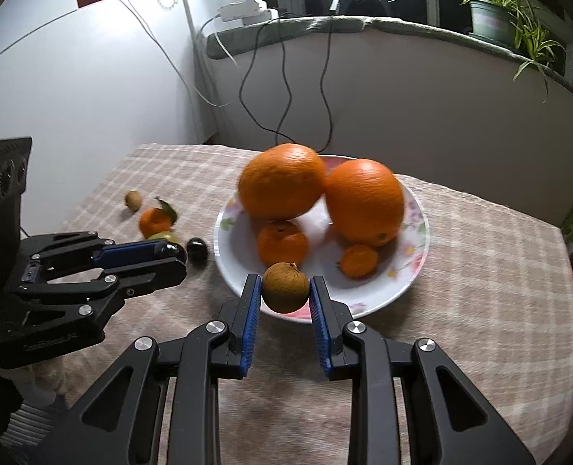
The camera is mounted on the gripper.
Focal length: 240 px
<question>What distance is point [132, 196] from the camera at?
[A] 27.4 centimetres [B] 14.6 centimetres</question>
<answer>[A]</answer>
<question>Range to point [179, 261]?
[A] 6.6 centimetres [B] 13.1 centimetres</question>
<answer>[B]</answer>
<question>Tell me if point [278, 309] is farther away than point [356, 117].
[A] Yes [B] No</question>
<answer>[B]</answer>
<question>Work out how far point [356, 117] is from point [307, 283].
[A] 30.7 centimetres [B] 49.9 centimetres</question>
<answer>[B]</answer>
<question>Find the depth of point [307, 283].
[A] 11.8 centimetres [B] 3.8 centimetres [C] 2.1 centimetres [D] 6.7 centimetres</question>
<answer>[A]</answer>
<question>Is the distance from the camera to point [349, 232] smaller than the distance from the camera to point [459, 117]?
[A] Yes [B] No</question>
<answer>[A]</answer>
